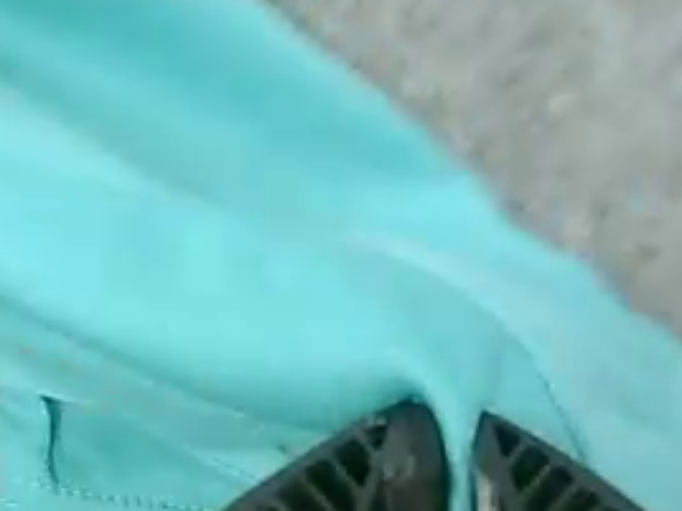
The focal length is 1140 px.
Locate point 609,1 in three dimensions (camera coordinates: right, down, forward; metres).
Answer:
(0.075, -0.072, 0.315)

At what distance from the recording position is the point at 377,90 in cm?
29.2

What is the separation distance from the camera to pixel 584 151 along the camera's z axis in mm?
302

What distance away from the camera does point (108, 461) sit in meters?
0.232

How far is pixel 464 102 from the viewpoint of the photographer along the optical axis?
0.297 metres

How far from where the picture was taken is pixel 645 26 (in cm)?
31.6

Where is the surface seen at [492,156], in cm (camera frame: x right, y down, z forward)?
(3.9, -2.6, 29.5)

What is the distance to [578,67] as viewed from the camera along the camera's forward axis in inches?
12.11

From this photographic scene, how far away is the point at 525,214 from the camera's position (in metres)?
0.293

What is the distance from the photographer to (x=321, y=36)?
0.957 ft

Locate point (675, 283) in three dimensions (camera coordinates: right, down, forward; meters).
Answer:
(0.089, 0.008, 0.299)

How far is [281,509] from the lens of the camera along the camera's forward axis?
112 millimetres
